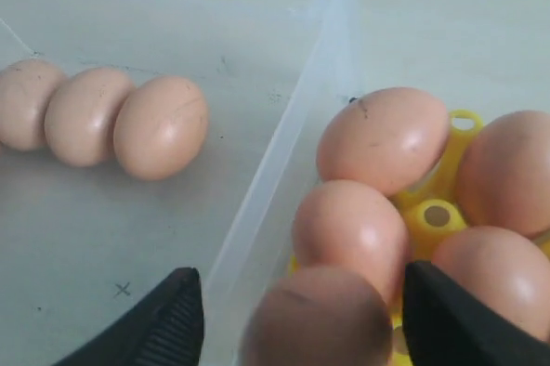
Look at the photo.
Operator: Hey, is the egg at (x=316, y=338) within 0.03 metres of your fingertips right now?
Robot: Yes
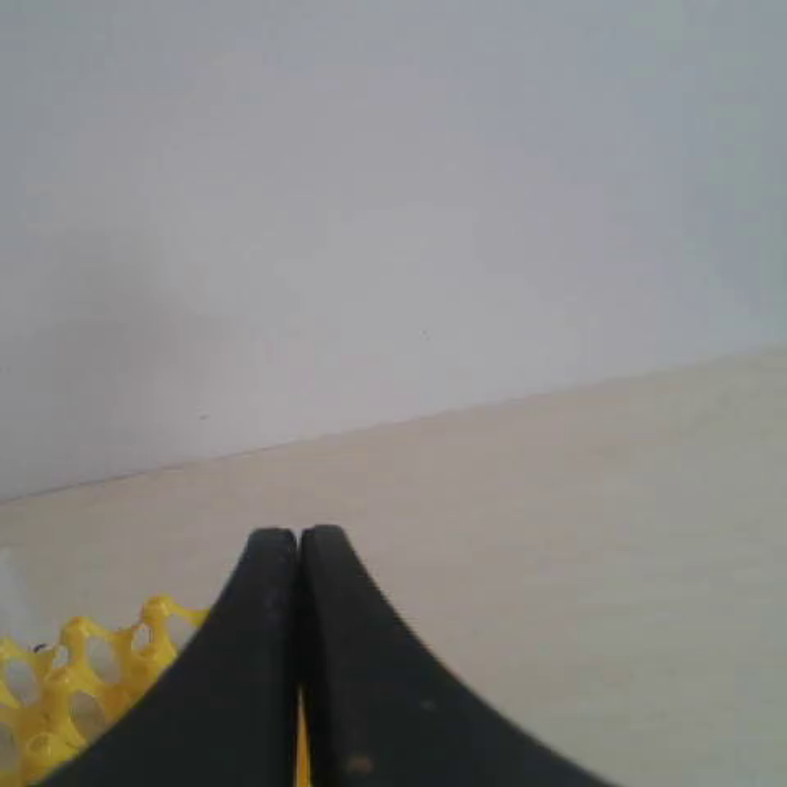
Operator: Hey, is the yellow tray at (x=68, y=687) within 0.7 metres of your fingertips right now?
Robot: Yes
